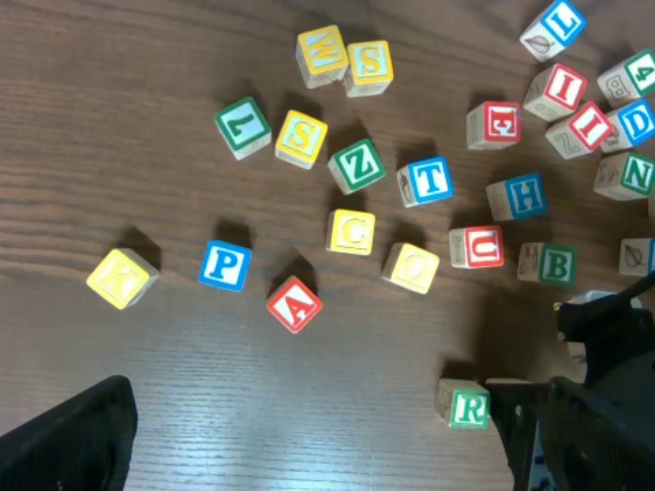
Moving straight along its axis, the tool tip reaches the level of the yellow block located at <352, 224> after 8.8 inches.
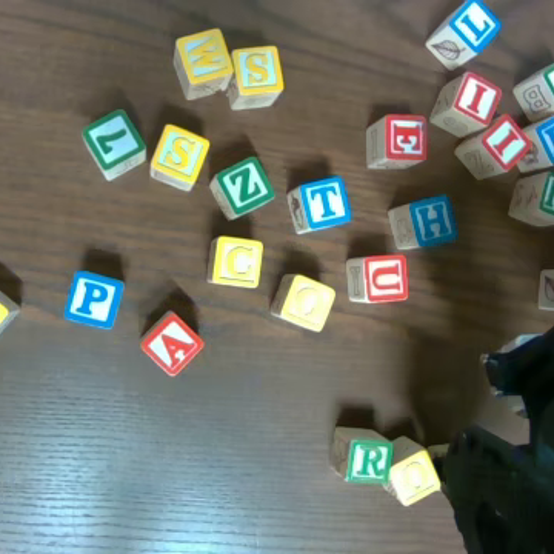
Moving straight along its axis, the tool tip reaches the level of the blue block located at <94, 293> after 7.9 inches.
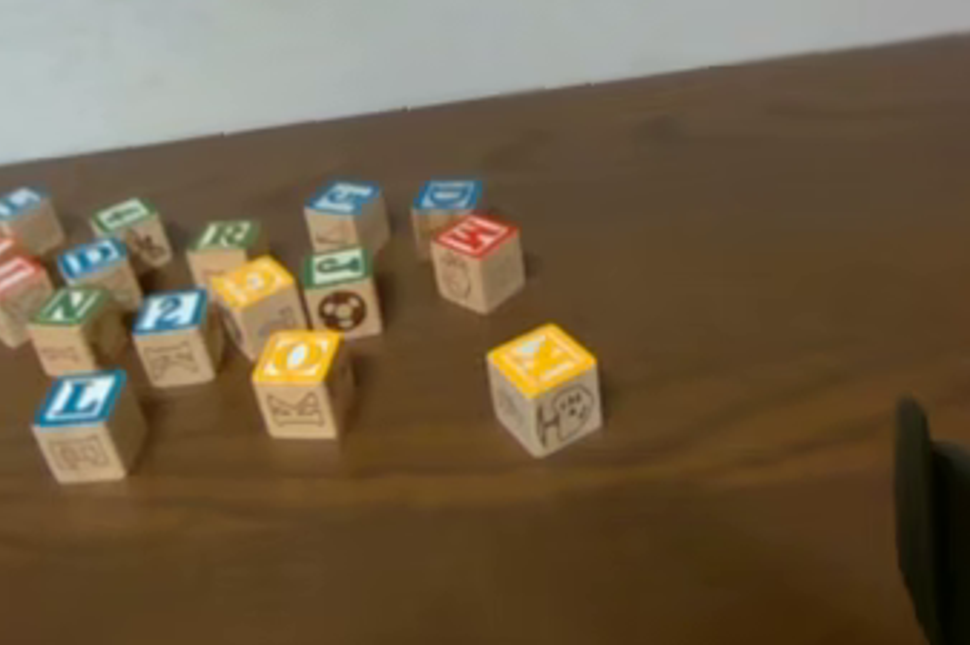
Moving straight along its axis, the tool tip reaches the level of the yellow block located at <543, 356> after 8.5 inches.
